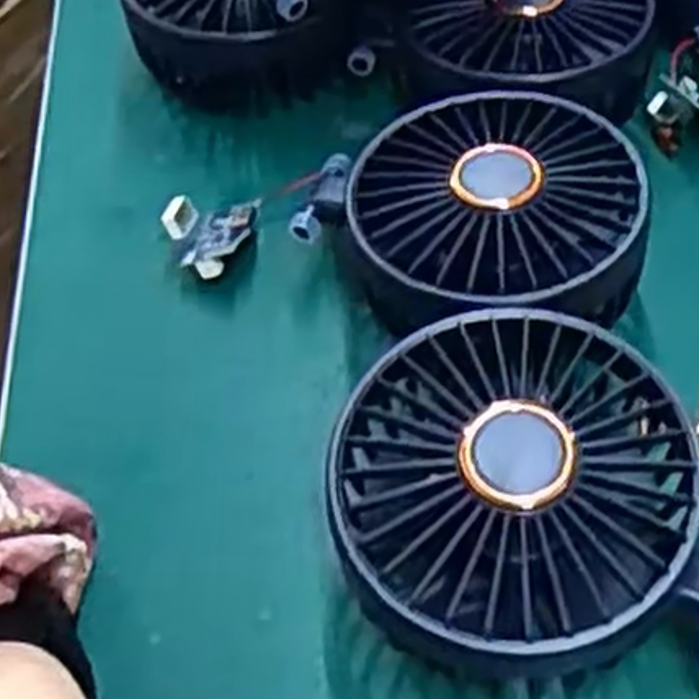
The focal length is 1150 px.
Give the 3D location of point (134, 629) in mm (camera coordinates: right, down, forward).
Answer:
(-51, 66, 303)

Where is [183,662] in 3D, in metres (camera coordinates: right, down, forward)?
(-0.038, 0.073, 0.297)

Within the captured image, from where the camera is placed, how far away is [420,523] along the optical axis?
26.6 cm

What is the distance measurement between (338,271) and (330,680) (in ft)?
0.424

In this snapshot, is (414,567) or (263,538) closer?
(414,567)

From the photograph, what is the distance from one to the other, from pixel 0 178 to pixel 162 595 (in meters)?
0.397

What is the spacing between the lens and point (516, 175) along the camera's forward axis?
322 millimetres

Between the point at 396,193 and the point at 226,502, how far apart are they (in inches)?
3.84

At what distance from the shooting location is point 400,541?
266 mm

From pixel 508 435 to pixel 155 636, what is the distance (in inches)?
3.93

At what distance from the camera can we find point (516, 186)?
321mm

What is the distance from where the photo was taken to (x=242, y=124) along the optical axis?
42.7 centimetres

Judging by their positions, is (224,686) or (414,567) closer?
(414,567)

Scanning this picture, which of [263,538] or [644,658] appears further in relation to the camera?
[263,538]

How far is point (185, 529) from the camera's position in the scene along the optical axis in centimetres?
32.2

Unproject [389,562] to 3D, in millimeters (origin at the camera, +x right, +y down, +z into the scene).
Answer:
(10, 46, 264)

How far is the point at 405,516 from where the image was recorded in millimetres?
268

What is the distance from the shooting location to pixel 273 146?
415 mm

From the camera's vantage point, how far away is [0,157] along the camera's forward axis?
2.100 feet

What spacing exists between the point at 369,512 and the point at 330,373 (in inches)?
3.34

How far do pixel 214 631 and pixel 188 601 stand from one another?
0.011m
